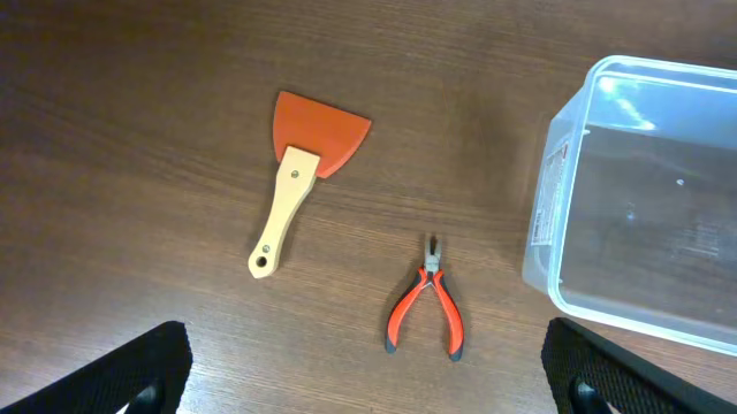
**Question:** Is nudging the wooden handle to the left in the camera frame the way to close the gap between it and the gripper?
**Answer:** no

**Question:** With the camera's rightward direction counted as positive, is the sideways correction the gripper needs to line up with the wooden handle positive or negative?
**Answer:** negative

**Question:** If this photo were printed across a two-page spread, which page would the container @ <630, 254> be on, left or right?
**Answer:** right

